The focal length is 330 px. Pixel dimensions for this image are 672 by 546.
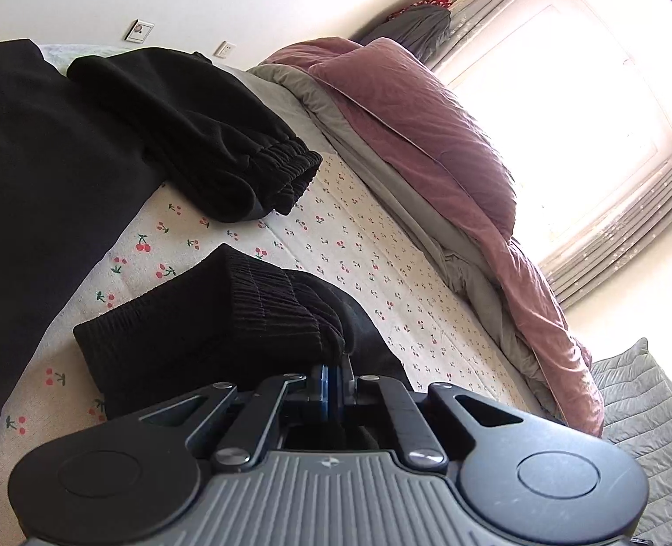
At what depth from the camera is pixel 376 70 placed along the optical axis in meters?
0.677

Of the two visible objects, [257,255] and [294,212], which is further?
[294,212]

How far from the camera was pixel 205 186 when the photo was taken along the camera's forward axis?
27.8cm

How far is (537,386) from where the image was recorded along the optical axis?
801 millimetres

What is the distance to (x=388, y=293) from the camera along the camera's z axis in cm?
47.7

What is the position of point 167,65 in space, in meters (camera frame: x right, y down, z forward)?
(-0.199, -0.253, 0.298)

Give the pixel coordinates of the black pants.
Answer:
(208,320)

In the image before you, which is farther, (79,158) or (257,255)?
(257,255)

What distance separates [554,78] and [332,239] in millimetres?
2537

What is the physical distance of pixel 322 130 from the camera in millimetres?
717

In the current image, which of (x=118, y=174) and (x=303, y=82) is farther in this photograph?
(x=303, y=82)

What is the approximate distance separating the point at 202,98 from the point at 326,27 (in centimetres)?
165.4

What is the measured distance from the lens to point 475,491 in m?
0.047

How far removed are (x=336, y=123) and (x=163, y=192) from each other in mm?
552

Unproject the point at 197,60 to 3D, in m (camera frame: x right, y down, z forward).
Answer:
(-0.169, -0.265, 0.318)

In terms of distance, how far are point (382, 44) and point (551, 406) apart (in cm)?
116.8

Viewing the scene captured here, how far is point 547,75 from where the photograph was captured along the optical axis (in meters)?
1.744

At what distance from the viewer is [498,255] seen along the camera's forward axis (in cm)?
69.8
